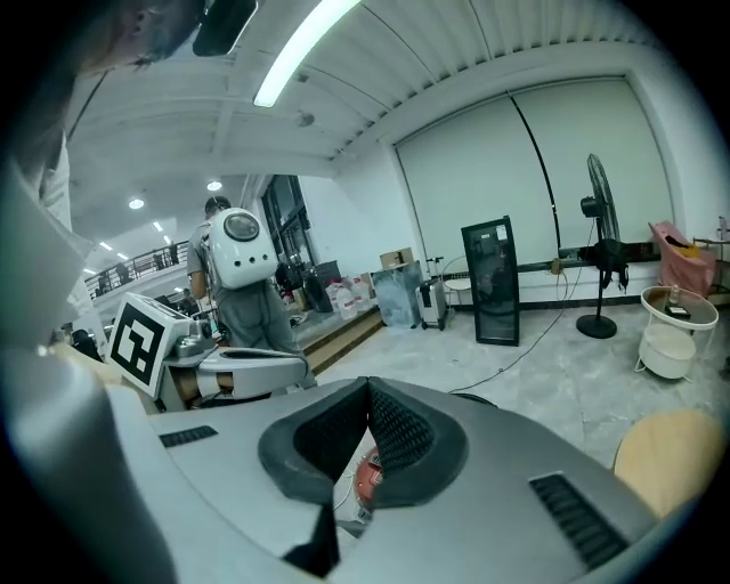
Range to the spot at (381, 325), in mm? Looks like 2522 millimeters.
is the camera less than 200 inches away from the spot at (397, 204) Yes
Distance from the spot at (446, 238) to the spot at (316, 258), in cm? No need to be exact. 351 centimeters or so.
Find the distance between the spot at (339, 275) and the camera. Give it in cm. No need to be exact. 317 centimeters, roughly.
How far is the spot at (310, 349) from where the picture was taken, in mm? The camera is 2041 millimeters from the spot at (310, 349).
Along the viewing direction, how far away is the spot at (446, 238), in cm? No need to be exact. The camera is 225 centimeters from the spot at (446, 238).
